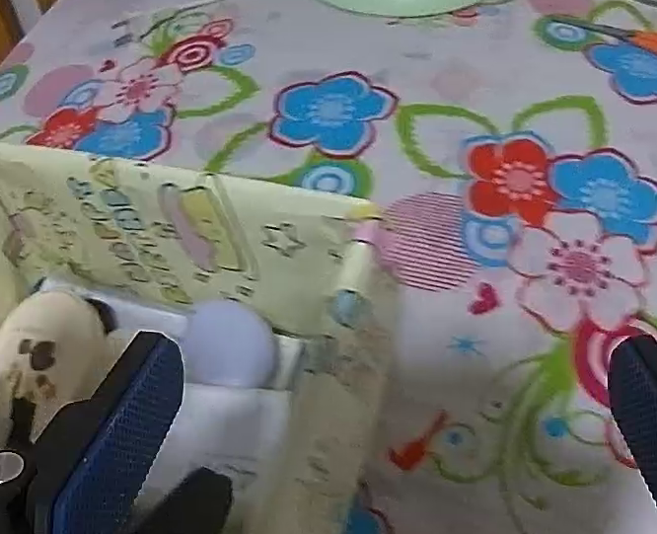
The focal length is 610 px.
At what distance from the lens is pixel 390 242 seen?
30.5 cm

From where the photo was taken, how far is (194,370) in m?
0.222

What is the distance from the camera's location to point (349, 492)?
19.4cm

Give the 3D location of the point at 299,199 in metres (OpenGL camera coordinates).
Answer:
(-0.009, 0.021, -0.194)

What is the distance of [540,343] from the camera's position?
0.260 m

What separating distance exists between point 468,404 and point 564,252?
97 mm

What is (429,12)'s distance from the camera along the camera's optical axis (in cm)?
43.5

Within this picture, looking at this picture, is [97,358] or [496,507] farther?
[97,358]

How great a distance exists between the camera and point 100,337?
0.250m

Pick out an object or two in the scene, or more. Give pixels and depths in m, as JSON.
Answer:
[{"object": "box", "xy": [339, 361], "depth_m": 0.159}]

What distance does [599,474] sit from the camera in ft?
0.717

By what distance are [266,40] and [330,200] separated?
0.950 feet

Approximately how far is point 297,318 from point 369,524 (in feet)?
0.280

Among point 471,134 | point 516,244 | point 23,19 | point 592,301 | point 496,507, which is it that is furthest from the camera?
point 23,19

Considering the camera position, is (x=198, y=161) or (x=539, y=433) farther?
(x=198, y=161)

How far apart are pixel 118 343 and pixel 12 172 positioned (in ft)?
0.284

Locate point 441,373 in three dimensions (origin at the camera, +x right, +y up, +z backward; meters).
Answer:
(0.048, -0.047, -0.257)

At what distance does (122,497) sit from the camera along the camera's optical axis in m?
0.091
